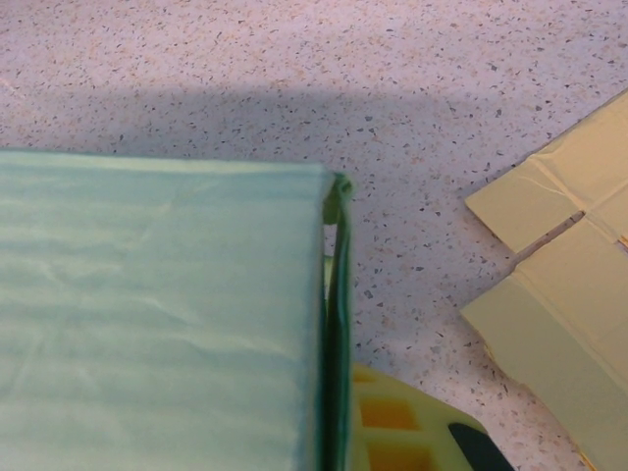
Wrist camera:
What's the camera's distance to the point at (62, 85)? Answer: 29.7 cm
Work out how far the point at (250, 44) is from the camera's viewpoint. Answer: 27.0 cm
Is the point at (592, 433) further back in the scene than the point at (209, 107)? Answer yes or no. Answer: no
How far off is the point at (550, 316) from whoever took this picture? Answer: 16.9 cm
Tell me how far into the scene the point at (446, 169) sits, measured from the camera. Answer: 20.6 cm
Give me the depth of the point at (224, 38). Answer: 27.8 cm
